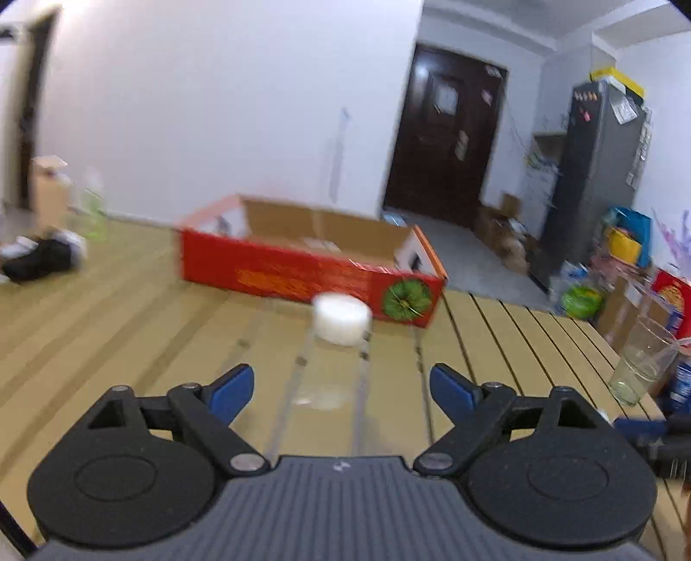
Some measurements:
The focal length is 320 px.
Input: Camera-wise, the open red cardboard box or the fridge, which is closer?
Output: open red cardboard box
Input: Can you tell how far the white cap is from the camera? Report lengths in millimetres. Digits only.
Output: 335
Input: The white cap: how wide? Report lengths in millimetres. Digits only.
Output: 64
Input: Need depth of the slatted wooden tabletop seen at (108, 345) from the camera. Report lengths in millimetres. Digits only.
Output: 252
